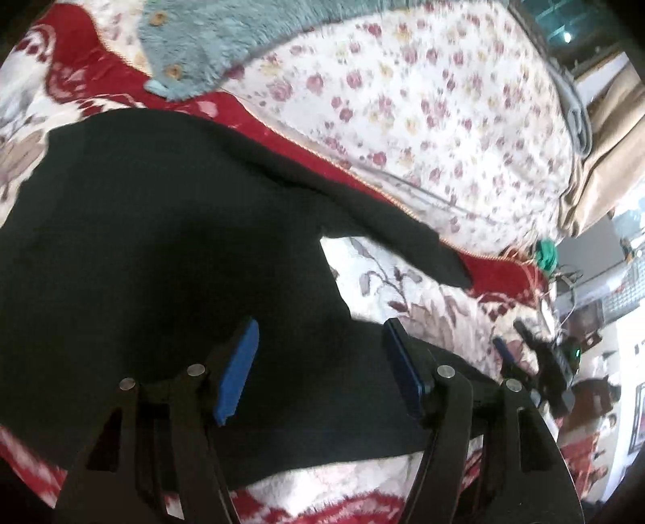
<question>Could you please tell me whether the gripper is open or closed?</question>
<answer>It is open.</answer>
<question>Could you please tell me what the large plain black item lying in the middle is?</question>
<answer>It is a piece of clothing that looks like a long-sleeved top.</answer>
<question>How much distance lies between pixel x=416, y=336 and pixel x=432, y=188, point to point? Answer in metres. Answer in a sentence.</question>
<answer>In the real scene, pixel x=416, y=336 and pixel x=432, y=188 are separated by 0.289 meters, point to point.</answer>
<question>Give the depth of the red-and-white plush blanket at x=427, y=306 relative to the camera. Answer in metres. Answer in a sentence.</question>
<answer>From the viewpoint of this photo, the red-and-white plush blanket at x=427, y=306 is 0.291 meters away.</answer>
<question>Tell me if pixel x=182, y=109 is farther away than pixel x=482, y=205.</question>
<answer>no</answer>
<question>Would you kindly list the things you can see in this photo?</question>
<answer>I can see a black long-sleeved garment, a patterned plush blanket, a white floral fabric, a fuzzy blue-green item with buttons, some beige cloth, and black gripper parts with blue pads.</answer>
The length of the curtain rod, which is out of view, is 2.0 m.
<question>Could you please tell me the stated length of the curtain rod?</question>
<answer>The stated length of the curtain rod is 2.0 m.</answer>
